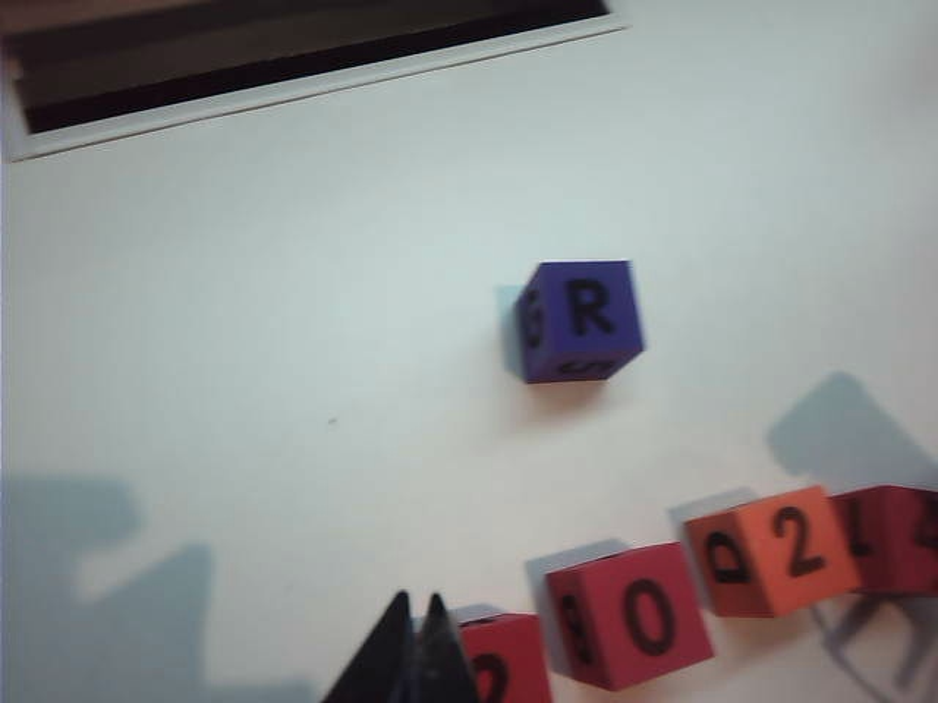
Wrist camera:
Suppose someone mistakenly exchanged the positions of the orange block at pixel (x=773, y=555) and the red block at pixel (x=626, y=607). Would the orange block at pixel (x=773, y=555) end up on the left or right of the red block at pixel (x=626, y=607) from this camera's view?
left
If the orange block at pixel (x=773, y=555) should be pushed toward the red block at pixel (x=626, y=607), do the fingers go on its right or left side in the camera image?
right
